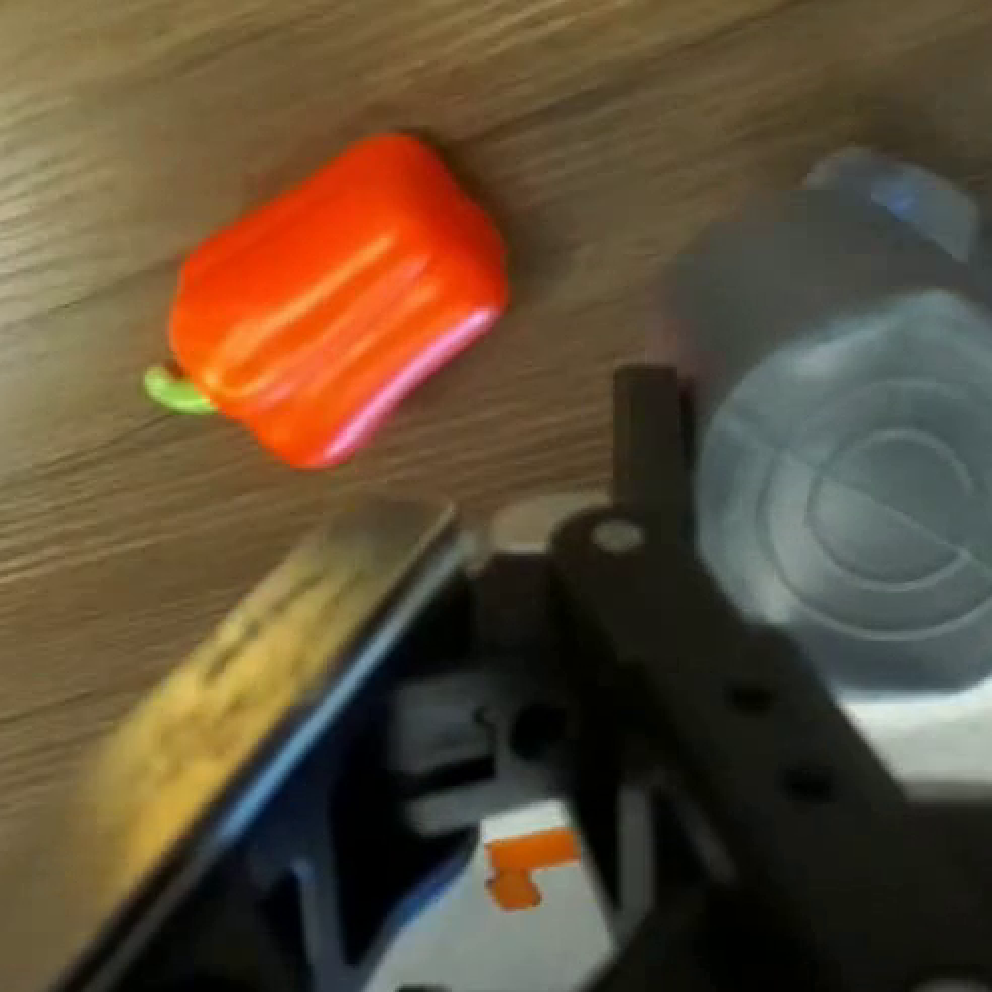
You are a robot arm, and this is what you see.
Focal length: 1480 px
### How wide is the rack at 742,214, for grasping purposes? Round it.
I can't tell, because I don't see any rack.

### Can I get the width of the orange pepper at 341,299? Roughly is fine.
Approximately 61 mm

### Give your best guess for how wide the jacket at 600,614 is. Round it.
I'd need a view that shows the jacket, and this one doesn't.

